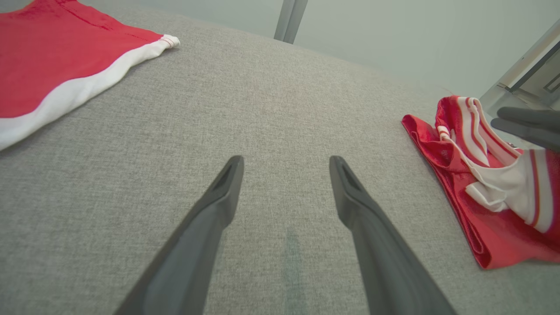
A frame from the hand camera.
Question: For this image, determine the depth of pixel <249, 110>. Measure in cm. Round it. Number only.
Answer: 20

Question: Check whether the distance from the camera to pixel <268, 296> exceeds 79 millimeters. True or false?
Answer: True.

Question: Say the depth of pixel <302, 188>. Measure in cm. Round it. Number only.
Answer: 16

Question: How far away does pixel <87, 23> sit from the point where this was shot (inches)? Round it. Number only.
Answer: 9

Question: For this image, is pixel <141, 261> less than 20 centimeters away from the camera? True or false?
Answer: True.

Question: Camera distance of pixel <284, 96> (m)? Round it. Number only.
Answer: 0.23

